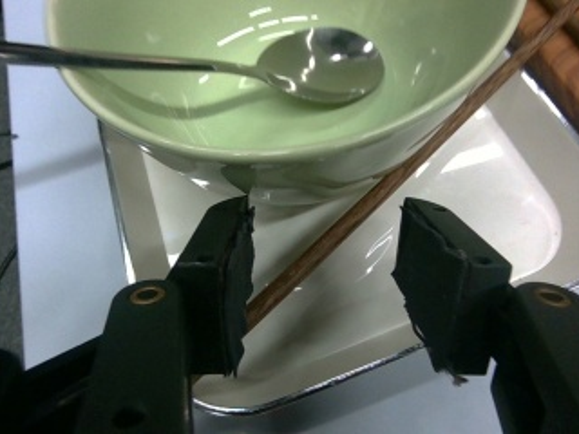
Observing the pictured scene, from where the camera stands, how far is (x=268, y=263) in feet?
0.447

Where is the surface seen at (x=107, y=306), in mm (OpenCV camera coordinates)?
(-63, 31, 136)

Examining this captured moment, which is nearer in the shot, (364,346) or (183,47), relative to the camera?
(364,346)

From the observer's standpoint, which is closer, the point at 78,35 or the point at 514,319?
the point at 514,319

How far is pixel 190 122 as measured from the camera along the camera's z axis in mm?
145

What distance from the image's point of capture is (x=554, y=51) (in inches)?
6.31

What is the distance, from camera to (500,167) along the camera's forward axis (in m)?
0.144

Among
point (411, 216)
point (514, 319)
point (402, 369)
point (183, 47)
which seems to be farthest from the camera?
point (183, 47)

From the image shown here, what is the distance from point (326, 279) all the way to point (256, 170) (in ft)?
0.201

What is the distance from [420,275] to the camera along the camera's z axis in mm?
87

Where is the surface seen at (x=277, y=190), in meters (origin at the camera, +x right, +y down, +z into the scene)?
(-0.003, -0.006, 0.091)

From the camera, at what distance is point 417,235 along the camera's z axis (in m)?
0.089

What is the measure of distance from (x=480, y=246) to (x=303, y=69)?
85 mm

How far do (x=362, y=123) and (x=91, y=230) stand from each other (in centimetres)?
10.9

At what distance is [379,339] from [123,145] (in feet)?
0.374

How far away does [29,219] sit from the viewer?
0.152 metres

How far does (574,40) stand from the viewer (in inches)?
6.39

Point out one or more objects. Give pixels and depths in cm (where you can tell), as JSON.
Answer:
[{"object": "bowl", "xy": [286, 116], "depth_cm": 14.8}, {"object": "chopstick", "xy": [375, 194]}, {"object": "spoon", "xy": [313, 69], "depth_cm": 13.3}]
